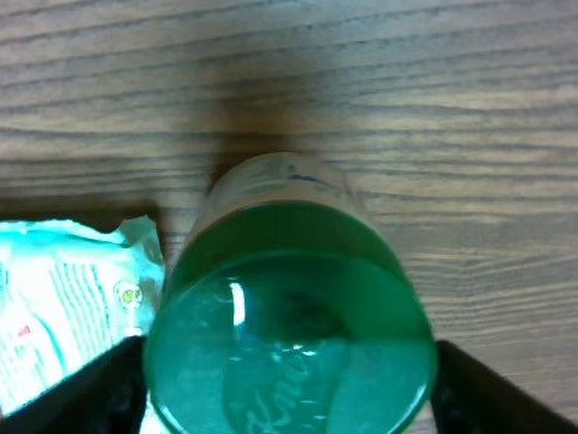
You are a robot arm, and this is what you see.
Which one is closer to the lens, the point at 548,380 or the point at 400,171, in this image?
the point at 400,171
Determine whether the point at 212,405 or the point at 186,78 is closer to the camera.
the point at 212,405
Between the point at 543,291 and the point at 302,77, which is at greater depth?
the point at 543,291
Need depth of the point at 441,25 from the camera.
approximately 13.8 centimeters
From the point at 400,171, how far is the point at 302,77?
approximately 5.4 centimeters
